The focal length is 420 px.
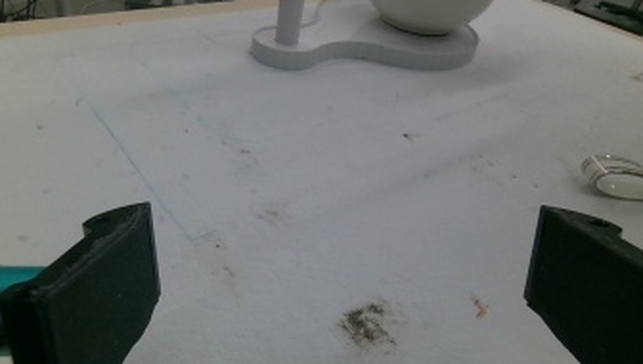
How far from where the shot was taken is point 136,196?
20.9 centimetres

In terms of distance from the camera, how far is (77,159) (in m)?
0.222

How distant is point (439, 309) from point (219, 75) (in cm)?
23.5

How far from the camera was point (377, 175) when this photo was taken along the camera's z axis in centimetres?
25.6

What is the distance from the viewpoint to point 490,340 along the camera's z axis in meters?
0.178

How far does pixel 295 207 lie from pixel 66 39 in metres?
0.255

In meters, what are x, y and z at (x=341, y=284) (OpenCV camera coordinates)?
(0.009, 0.047, 0.187)

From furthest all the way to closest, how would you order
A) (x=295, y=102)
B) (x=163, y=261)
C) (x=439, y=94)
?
(x=439, y=94) → (x=295, y=102) → (x=163, y=261)

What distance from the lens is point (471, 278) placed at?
203 millimetres

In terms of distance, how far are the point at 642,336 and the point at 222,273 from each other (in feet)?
0.489

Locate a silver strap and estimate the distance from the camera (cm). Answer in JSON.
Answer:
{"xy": [630, 177], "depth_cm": 29.0}

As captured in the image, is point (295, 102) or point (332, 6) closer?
point (295, 102)

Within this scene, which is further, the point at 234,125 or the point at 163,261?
the point at 234,125

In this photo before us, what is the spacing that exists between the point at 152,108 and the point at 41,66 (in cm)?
9.9

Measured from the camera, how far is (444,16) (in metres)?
0.393

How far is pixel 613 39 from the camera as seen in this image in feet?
1.891

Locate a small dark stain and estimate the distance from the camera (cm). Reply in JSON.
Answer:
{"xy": [364, 322], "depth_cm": 17.4}

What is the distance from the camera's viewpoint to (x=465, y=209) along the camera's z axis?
24.5 cm

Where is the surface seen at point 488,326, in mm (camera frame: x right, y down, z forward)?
(74, 64, 183)
